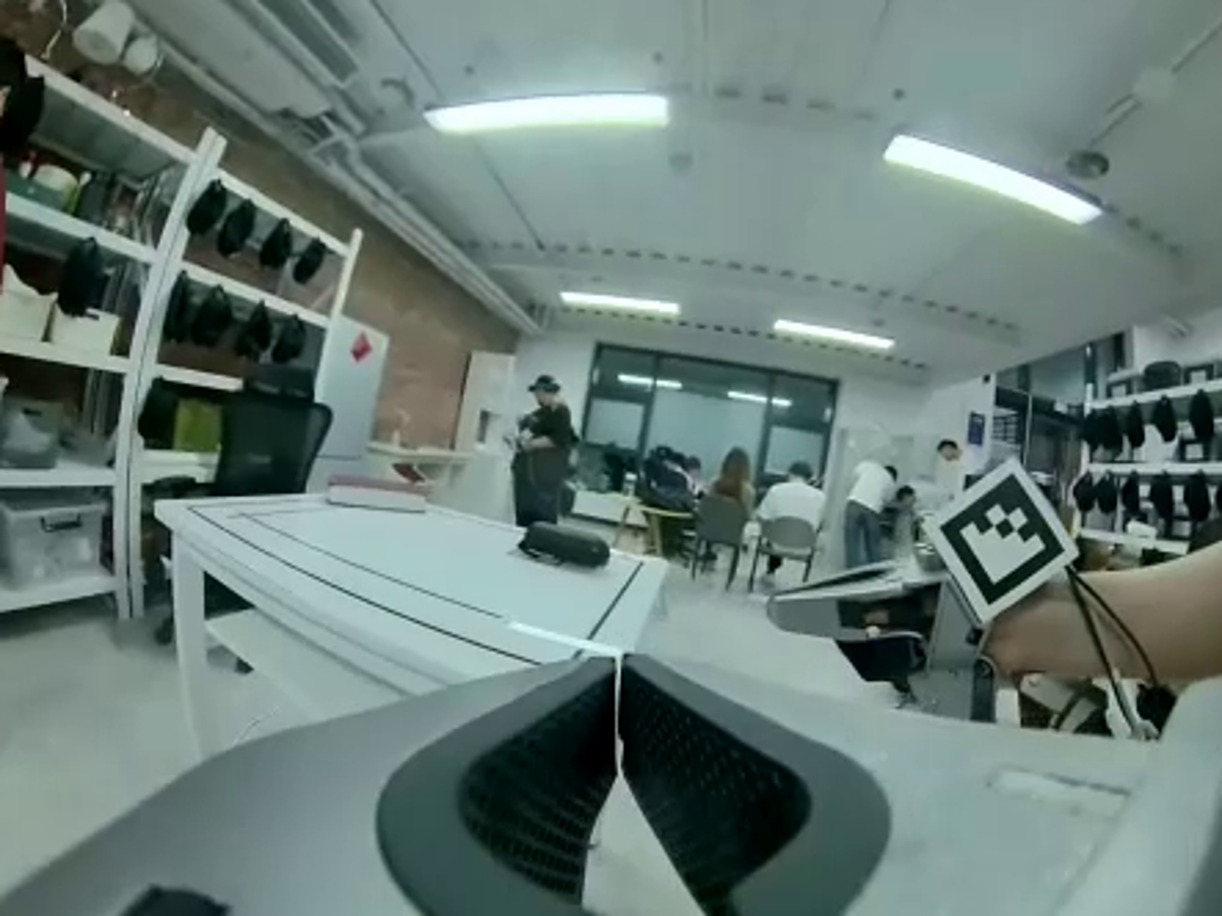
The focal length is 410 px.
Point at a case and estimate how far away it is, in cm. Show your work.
Pixel: (566, 544)
Endpoints: (524, 535), (607, 556)
Size in the image = √((607 - 524)² + (556 - 535)²) = 86 px
Real size ≈ 15.9 cm
Distance from the camera = focal length · real size / size in the image = 410 · 15.9 / 86 = 75.8 cm
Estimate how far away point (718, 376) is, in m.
4.923
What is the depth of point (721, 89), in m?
1.717
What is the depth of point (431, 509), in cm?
97.3
